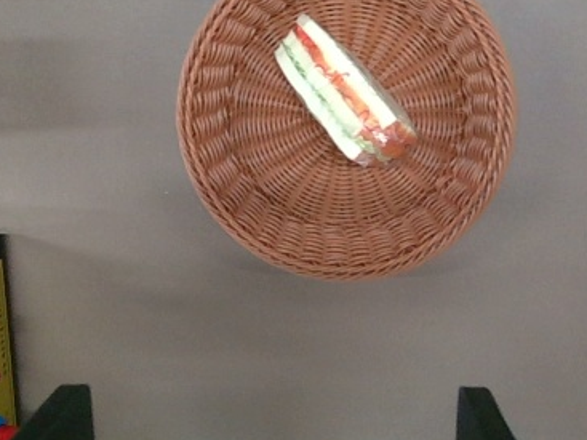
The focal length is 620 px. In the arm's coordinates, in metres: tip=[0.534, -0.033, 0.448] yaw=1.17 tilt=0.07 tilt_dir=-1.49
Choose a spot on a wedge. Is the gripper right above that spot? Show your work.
Wedge: at (343, 92)
Spot straight below the gripper: (338, 162)
Offset right in the picture ~ 0.007 m
Offset up in the picture ~ 0.068 m
Picture right, in the arm's axes = (cos(yaw), sin(yaw)) = (cos(1.17), sin(1.17)) = (0.390, 0.921)
Picture up, in the arm's axes = (-sin(yaw), cos(yaw)) = (-0.921, 0.390)
Move = offset right * picture right + offset up * picture up = 0.007 * (0.390, 0.921) + 0.068 * (-0.921, 0.390) = (-0.060, 0.033) m
New position = tip + move = (0.534, -0.033) + (-0.060, 0.033) = (0.474, 0.000) m
Length of the move = sqrt((-0.060)**2 + 0.033**2) = 0.068 m
Lined up (within 0.02 m)? 0.068 >= 0.02, so no
